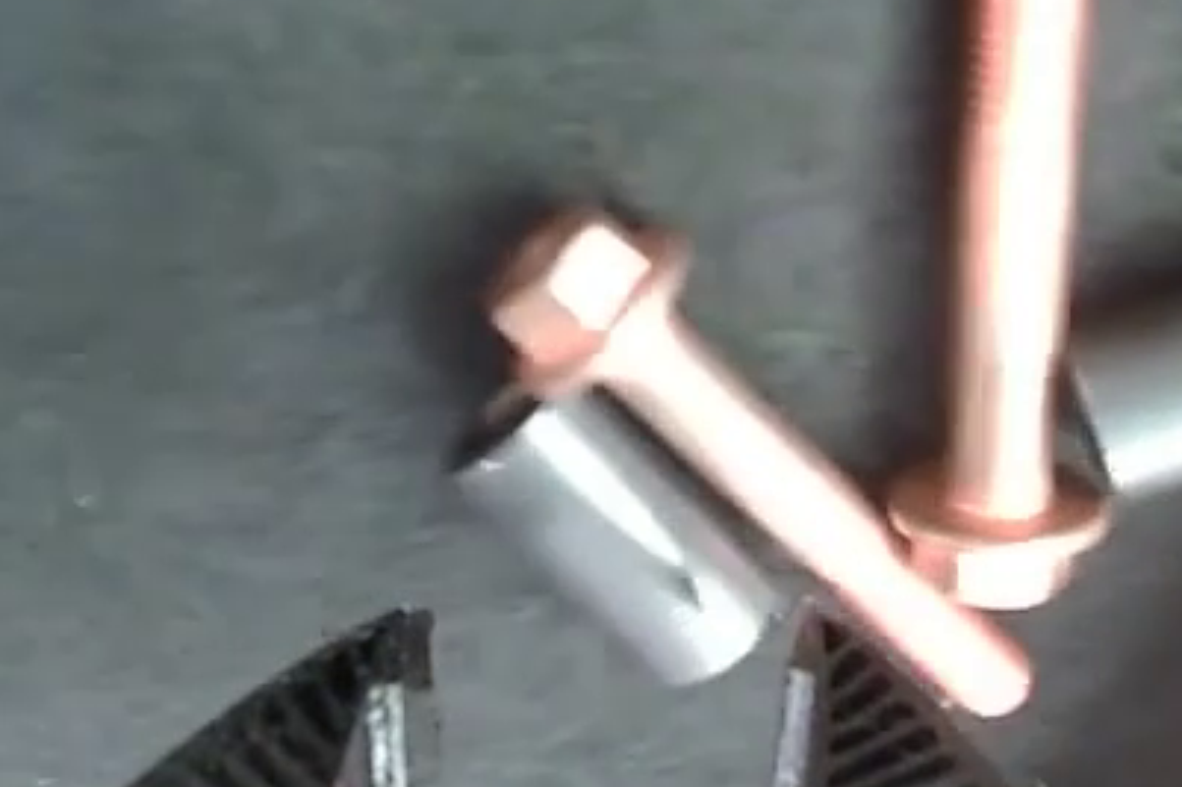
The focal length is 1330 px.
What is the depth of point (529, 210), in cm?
15.3
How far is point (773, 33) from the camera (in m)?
0.143
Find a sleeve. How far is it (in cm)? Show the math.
Pixel: (617, 529)
Opposite edges: (567, 594), (683, 473)
Apparent size = √((683 - 567)² + (594 - 473)²) = 168 px
True size ≈ 2.0 cm
Depth = focal length · true size / apparent size = 1330 · 2.0 / 168 = 15.8 cm
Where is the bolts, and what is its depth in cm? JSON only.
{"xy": [1024, 98], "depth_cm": 13.5}
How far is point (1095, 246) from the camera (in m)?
0.152
